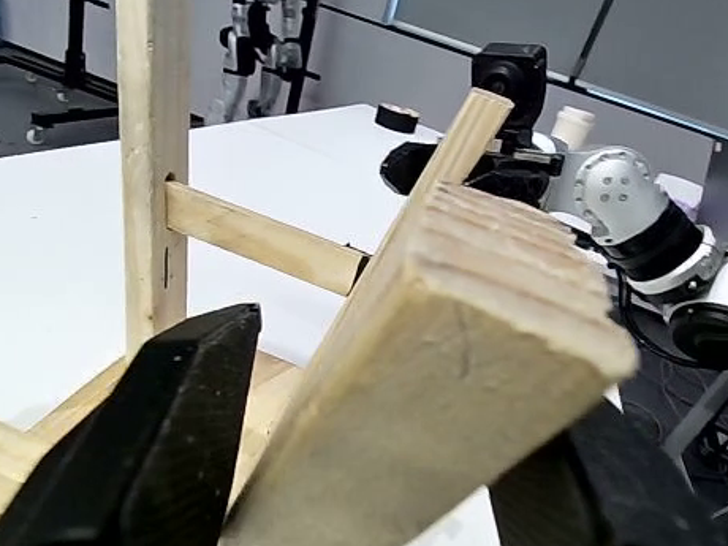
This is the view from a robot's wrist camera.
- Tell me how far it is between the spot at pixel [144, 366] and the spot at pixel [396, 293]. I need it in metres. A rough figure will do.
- Roughly 0.04 metres
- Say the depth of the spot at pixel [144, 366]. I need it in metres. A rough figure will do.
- Roughly 0.07 metres
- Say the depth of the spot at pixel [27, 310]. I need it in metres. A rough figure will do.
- Roughly 0.35 metres
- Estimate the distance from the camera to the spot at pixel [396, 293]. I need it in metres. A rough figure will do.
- Roughly 0.05 metres
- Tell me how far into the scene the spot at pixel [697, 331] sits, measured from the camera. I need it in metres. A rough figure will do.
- Roughly 0.37 metres
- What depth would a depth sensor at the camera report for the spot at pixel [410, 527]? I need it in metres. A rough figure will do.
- Roughly 0.07 metres
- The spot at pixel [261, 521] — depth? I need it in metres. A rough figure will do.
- Roughly 0.08 metres
